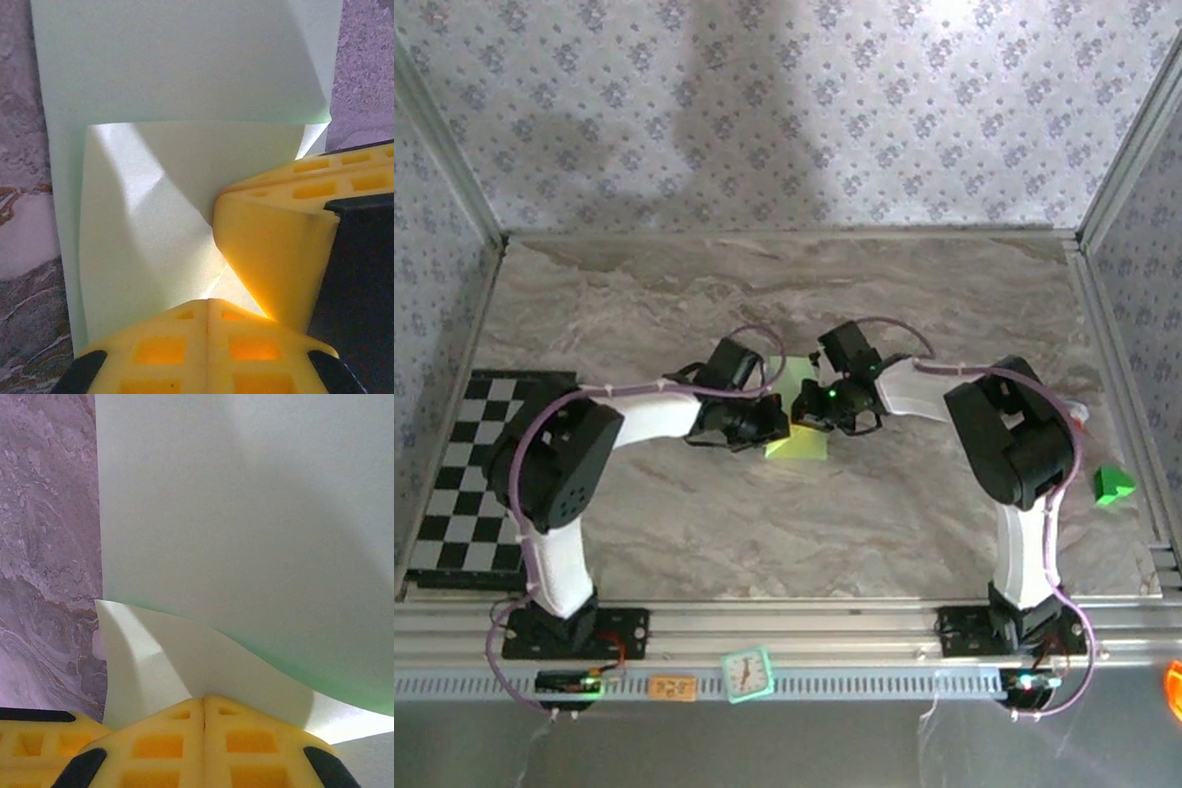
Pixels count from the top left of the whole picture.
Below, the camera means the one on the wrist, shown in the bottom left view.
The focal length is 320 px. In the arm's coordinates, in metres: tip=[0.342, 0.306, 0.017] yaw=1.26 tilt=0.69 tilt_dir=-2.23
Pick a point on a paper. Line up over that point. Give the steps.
Paper: pixel (283, 541)
Where the gripper would land: (208, 710)
Offset right in the picture: about 0.022 m
Offset up in the picture: about 0.050 m
Picture right, in the arm's axes = (cos(yaw), sin(yaw)) = (cos(1.26), sin(1.26)) = (0.306, 0.952)
Picture up, in the arm's axes = (-sin(yaw), cos(yaw)) = (-0.952, 0.306)
Move = offset right * picture right + offset up * picture up = 0.022 * (0.306, 0.952) + 0.050 * (-0.952, 0.306) = (-0.041, 0.036) m
New position = tip + move = (0.342, 0.306) + (-0.041, 0.036) = (0.301, 0.342) m
Length of the move = sqrt((-0.041)^2 + 0.036^2) = 0.055 m
Lined up before the move (within 0.02 m)? 0.055 >= 0.02, so no
